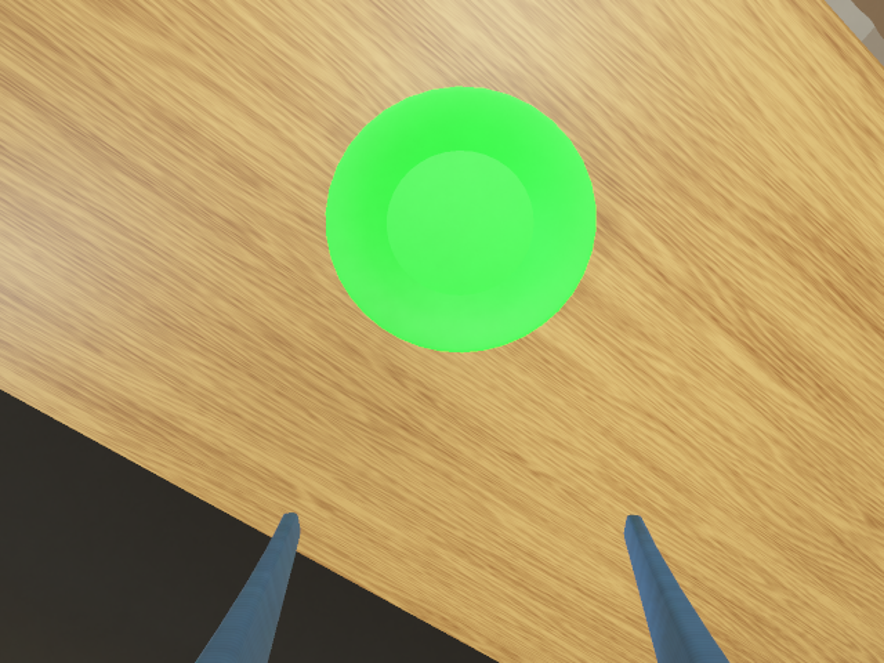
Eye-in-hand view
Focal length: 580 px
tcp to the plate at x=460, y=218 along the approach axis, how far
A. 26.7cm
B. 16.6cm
A. 26.7cm
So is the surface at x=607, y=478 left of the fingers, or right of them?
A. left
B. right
B. right
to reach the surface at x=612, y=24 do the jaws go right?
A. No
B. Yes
B. Yes
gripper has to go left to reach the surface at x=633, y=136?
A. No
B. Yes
A. No
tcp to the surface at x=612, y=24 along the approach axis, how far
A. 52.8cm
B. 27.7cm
B. 27.7cm
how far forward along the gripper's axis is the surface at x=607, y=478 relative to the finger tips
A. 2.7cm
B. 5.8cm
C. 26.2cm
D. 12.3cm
C. 26.2cm
